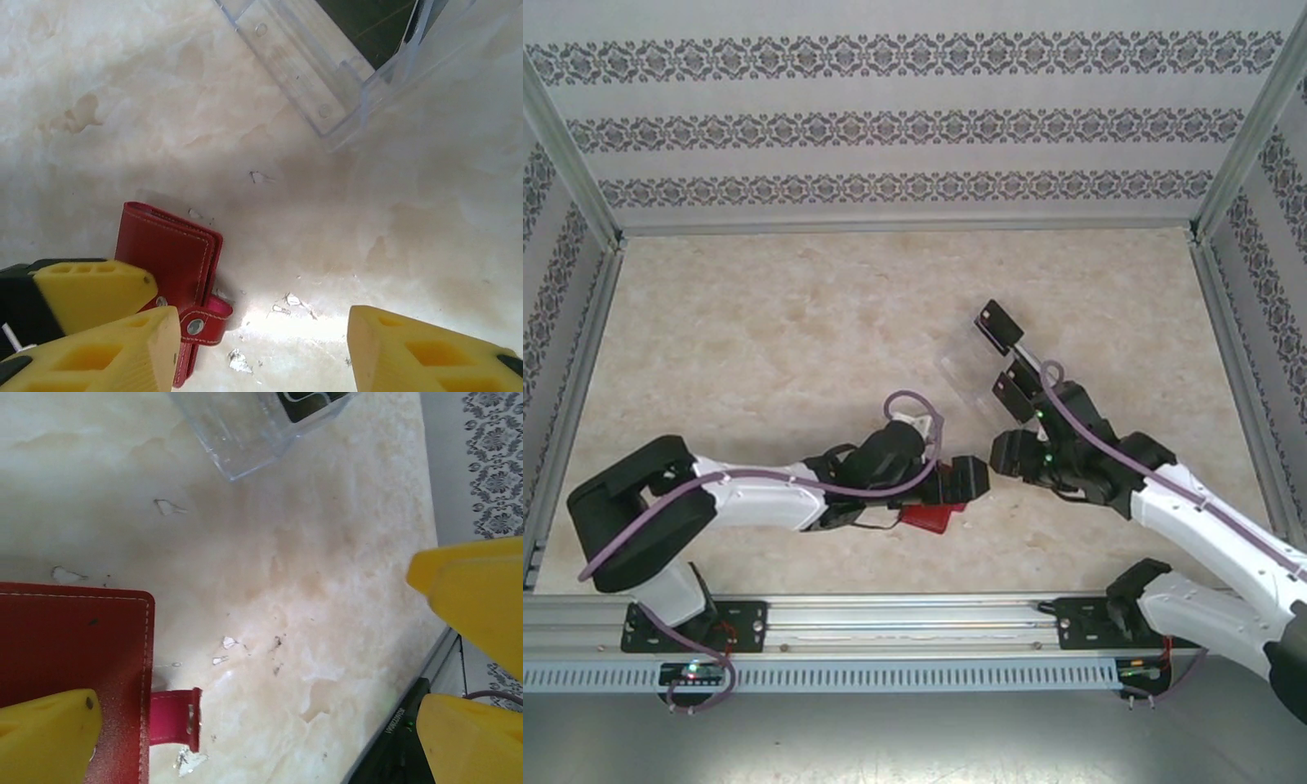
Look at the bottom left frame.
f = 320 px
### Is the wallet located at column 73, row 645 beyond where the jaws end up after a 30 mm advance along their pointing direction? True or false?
False

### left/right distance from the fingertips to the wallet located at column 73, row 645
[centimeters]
Left by 6 cm

